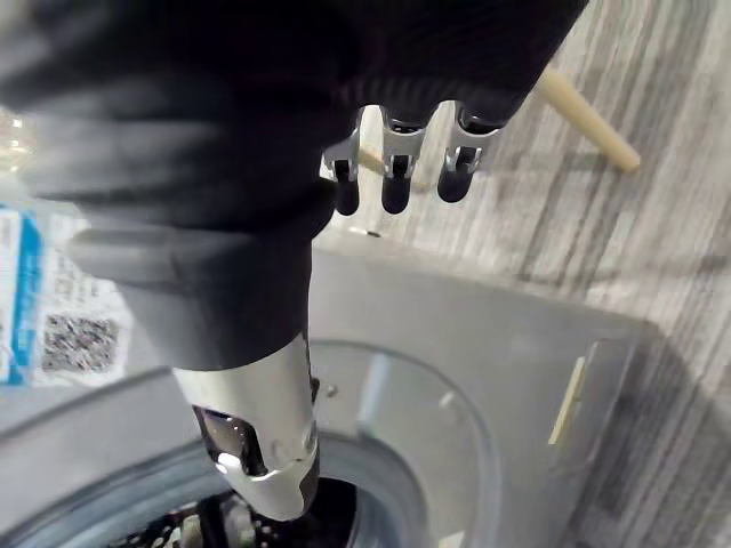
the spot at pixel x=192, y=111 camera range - 0.04 meters.
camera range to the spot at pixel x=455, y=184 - 0.15 meters.
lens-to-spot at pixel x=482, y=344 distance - 0.23 meters.
